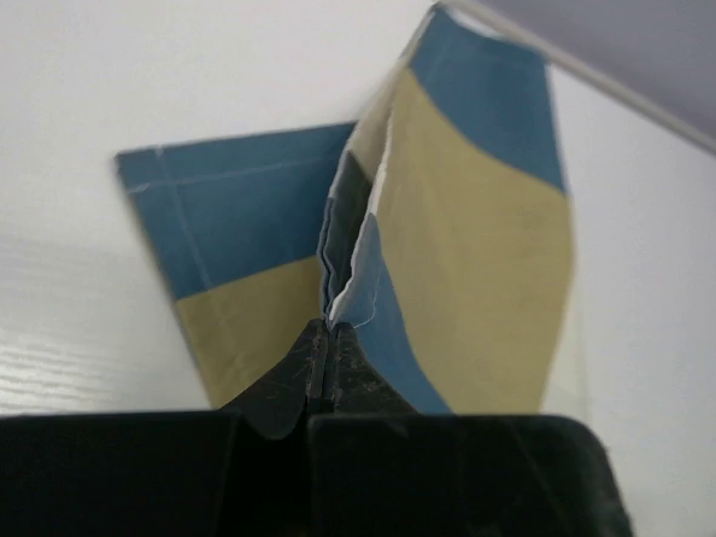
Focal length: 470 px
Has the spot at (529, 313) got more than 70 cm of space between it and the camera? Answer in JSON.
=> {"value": false}
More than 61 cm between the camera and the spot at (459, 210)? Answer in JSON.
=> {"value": false}
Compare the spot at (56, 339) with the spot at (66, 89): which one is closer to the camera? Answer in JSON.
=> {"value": "spot at (56, 339)"}
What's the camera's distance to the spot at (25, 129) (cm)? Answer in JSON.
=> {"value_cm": 22.3}
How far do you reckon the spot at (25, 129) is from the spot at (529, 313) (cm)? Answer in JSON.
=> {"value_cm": 32.4}
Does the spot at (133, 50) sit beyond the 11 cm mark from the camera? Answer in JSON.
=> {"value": true}
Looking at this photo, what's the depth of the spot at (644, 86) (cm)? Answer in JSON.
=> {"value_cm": 51.8}
